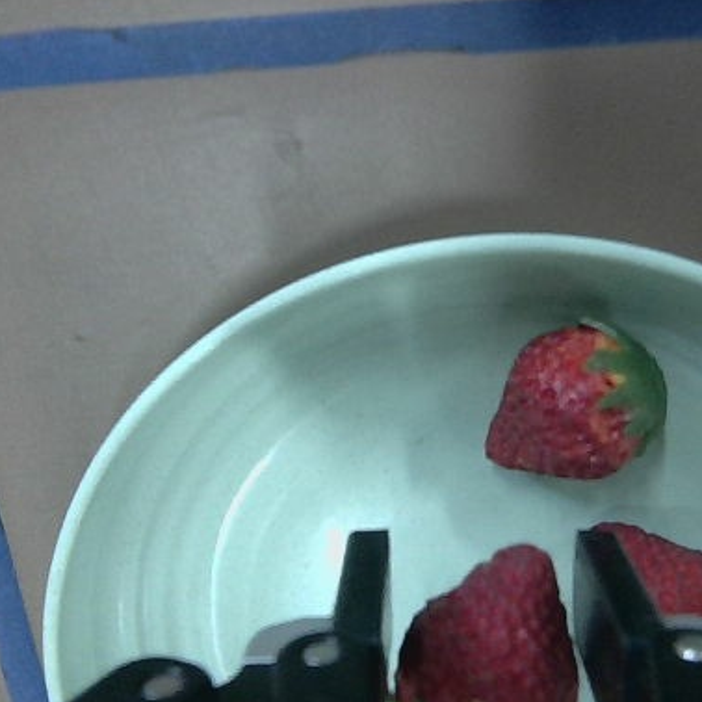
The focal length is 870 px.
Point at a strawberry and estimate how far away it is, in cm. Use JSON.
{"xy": [485, 669], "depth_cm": 15.0}
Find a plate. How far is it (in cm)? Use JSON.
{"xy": [331, 409], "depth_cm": 18.6}
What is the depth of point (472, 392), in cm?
18.6
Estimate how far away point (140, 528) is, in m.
0.187
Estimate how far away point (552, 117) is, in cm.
17.5
